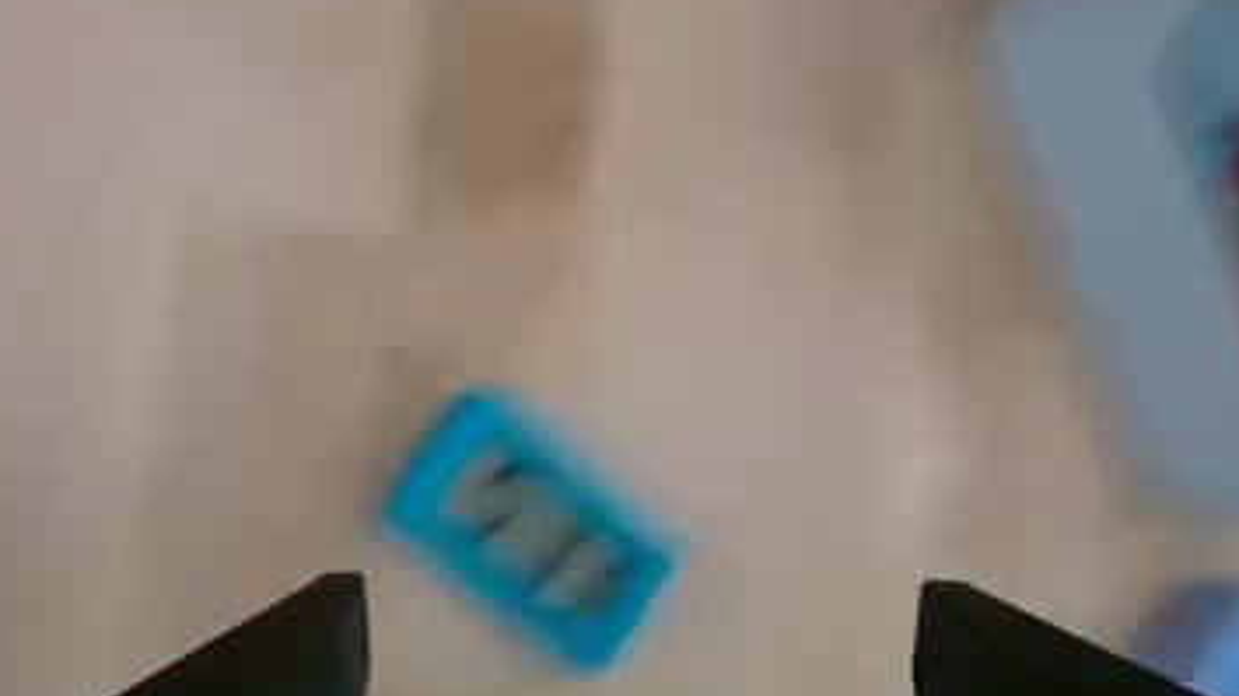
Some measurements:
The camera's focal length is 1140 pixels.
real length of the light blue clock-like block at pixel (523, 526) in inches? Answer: That's around 2.7 inches.
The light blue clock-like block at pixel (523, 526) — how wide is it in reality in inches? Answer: Somewhere near 1.6 inches.
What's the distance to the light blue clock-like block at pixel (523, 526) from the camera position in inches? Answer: Roughly 10.2 inches.
